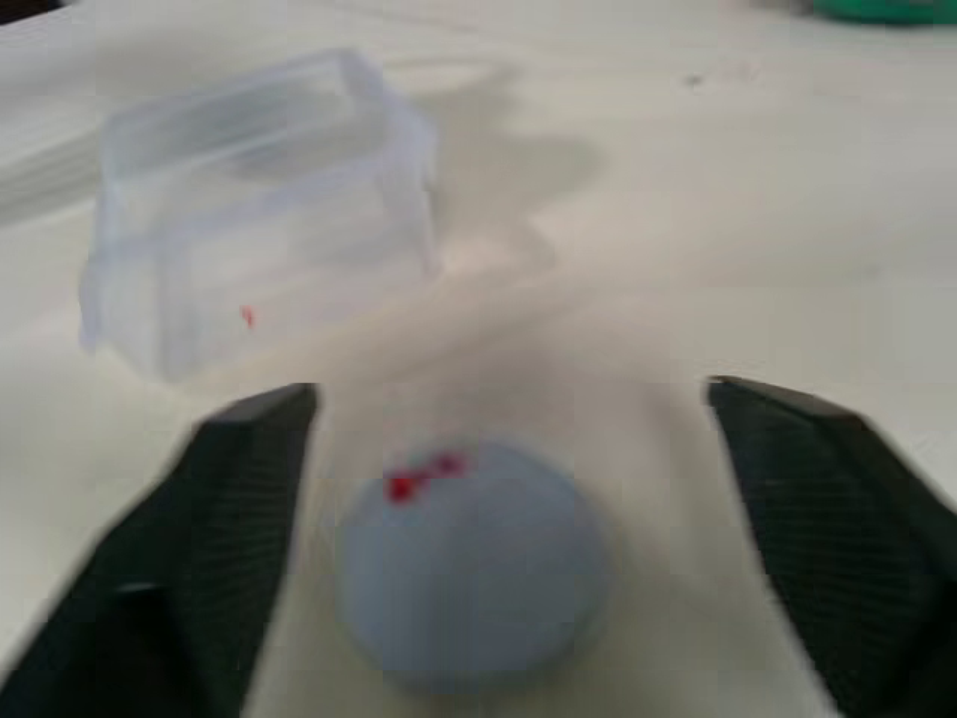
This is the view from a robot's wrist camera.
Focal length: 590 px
the grey lid est. width = 1.8 inches
